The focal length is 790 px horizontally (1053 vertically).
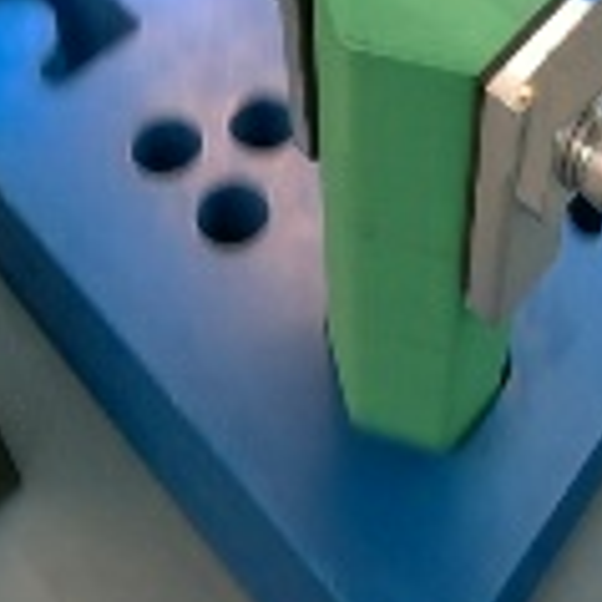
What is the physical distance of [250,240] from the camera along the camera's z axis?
22.2 centimetres

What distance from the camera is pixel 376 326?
15.4 centimetres

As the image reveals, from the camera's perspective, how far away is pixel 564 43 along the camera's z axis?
10.9 cm

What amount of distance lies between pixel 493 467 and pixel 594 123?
0.239 feet

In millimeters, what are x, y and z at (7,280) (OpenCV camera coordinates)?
(-91, -4, 255)

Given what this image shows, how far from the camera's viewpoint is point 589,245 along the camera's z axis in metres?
0.198

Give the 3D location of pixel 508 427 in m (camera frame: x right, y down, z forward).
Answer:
(0.046, 0.021, 0.173)

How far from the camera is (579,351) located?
18.2 cm

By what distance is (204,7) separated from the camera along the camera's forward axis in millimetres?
246

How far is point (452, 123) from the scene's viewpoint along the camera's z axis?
4.80 inches

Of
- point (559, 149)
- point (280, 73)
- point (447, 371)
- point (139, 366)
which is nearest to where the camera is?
point (559, 149)

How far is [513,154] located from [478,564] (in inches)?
2.80

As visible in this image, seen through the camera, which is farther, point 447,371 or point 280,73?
point 280,73

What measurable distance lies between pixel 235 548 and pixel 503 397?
0.071 m

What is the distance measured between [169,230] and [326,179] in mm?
65

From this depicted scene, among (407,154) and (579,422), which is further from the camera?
(579,422)

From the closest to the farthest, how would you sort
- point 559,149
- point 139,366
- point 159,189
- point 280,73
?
point 559,149 < point 139,366 < point 159,189 < point 280,73

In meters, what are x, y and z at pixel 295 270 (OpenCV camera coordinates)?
(-0.001, -0.005, 0.196)

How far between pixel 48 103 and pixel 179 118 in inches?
1.44

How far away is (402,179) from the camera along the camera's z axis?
0.132 metres

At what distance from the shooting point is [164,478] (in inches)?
8.55

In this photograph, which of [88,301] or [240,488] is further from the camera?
[88,301]
